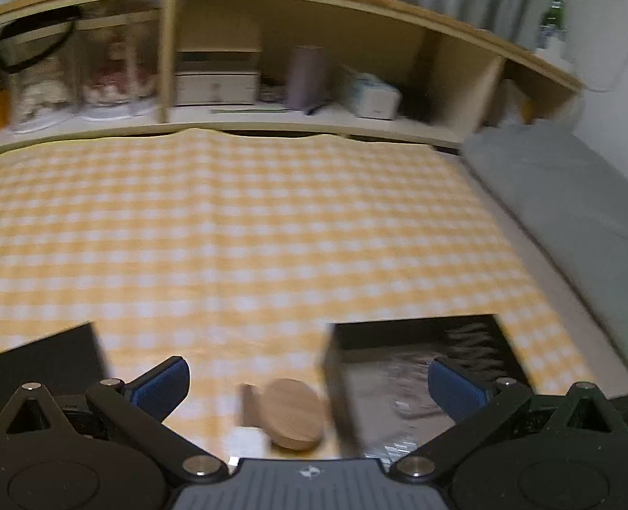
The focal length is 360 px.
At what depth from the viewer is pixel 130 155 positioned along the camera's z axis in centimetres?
54.0

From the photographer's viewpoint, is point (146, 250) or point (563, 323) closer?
point (146, 250)

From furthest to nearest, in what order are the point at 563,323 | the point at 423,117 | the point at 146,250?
1. the point at 423,117
2. the point at 563,323
3. the point at 146,250

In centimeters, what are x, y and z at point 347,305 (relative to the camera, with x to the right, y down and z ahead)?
(3.9, 5.9, 42.4)

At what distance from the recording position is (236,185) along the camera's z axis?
0.540 m

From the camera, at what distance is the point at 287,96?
0.724 m

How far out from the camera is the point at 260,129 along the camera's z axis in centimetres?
66.9

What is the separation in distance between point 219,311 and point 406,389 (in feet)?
0.709

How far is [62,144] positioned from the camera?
1.726ft

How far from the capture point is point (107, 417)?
0.071 meters

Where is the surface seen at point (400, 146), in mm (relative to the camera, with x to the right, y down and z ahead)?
(185, -233, 737)

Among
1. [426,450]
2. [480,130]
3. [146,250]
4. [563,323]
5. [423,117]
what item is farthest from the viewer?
[423,117]

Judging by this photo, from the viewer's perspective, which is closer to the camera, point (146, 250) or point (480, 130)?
point (146, 250)

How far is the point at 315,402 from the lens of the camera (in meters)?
0.310

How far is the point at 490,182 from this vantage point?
692 mm

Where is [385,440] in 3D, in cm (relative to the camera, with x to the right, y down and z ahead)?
(6.8, 17.4, 30.5)

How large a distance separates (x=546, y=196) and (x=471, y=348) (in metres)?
0.438

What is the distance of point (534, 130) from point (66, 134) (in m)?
1.013

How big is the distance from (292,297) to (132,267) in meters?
0.194

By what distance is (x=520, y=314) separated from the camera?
46.3 cm

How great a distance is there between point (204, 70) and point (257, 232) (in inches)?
16.31

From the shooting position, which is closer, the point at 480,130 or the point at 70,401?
the point at 70,401

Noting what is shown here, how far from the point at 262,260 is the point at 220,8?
0.554 metres
